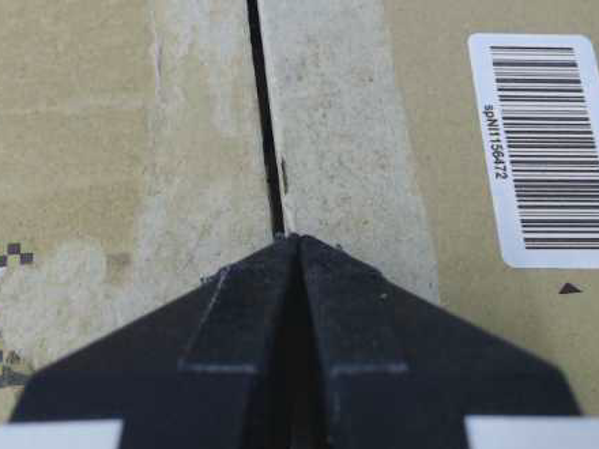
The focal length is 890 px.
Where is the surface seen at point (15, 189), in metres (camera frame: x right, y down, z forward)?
(-0.058, -0.007, 0.181)

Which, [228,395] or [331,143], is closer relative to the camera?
[228,395]

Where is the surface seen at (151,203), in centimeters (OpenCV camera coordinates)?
(-3.0, -0.4, 18.0)

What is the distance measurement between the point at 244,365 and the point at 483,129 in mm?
104

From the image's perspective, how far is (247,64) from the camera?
197mm

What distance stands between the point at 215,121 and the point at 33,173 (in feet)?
0.129

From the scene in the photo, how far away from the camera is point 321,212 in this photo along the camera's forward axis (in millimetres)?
176

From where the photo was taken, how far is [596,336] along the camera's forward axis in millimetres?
167

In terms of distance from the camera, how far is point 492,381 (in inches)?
3.68

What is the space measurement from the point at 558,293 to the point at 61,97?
0.366 feet

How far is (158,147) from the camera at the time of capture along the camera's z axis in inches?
7.34

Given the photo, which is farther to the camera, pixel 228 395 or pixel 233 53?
pixel 233 53

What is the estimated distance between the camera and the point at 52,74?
195mm

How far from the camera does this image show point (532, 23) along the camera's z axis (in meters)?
0.201

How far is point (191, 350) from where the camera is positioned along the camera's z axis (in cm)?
10.4

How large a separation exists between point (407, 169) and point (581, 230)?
37mm

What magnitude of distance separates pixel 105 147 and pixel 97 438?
112mm

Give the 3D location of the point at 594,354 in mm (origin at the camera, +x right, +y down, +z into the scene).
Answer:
(55, 24, 165)

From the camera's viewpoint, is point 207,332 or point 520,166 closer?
point 207,332

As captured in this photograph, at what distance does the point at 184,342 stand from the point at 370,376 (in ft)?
0.078

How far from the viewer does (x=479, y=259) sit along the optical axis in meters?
0.173
